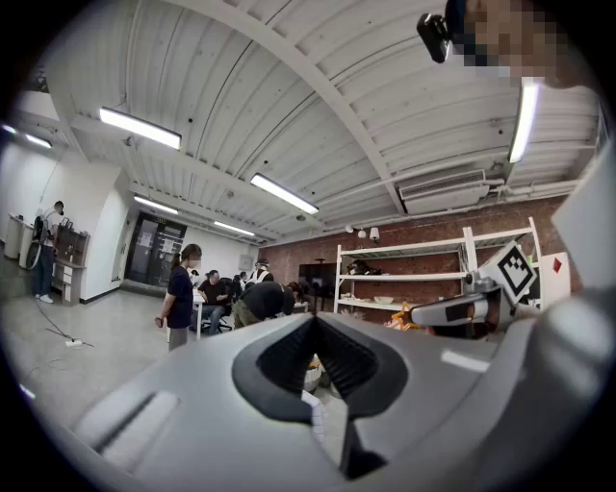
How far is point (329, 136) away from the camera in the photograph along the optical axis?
146.8 cm

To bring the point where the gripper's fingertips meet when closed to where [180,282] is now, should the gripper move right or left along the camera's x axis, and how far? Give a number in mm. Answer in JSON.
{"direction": "left", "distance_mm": 1167}

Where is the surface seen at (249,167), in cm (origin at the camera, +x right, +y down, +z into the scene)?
(-95.5, -123.2, 205.4)

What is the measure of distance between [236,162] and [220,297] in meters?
2.405

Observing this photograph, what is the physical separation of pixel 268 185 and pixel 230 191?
4.571 ft

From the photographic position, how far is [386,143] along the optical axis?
1.412 metres

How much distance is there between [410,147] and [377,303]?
218.8 cm

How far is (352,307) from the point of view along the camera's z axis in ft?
8.775

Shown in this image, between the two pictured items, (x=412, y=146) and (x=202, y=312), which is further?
(x=202, y=312)

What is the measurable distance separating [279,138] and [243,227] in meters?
3.287

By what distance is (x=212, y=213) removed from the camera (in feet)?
11.812

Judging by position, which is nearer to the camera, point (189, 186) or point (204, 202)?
point (189, 186)

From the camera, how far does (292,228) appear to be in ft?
14.559

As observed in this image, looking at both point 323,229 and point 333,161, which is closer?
point 333,161

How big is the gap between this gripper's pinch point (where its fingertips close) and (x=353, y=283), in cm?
301.7

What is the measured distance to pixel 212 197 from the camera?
9.580ft

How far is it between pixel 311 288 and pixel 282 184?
222.8cm

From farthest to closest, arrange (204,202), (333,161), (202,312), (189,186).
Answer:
(204,202) → (189,186) → (202,312) → (333,161)

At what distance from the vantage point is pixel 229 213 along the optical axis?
12.280ft

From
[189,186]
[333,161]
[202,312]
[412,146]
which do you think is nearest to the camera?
[412,146]

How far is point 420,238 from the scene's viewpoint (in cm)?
222.2

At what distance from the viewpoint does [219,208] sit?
3.424 meters

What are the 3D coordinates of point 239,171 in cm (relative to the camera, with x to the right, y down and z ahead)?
(-116.9, -121.8, 211.4)

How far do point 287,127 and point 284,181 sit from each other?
1011 millimetres

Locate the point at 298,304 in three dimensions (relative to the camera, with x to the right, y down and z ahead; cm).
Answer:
(-25.5, 138.5, 322.2)

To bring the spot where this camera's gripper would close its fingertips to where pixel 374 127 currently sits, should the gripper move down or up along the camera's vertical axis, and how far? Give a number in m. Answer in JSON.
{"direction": "up", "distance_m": 1.338}

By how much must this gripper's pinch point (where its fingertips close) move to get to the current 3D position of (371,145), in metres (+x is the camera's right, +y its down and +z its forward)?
(0.670, -1.158, 1.244)
